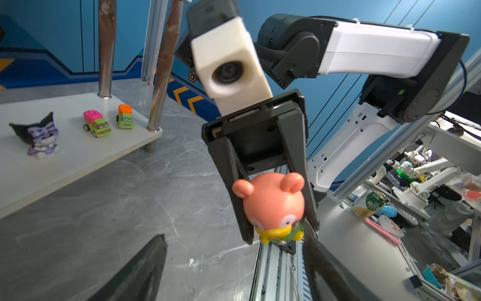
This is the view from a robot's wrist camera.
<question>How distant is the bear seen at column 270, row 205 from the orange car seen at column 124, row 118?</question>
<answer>Close to 0.393 m.</answer>
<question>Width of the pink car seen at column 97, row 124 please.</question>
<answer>0.043 m, roughly.</answer>
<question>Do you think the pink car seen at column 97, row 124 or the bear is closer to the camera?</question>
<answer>The bear.</answer>
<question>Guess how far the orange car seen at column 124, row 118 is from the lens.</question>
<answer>About 0.376 m.</answer>
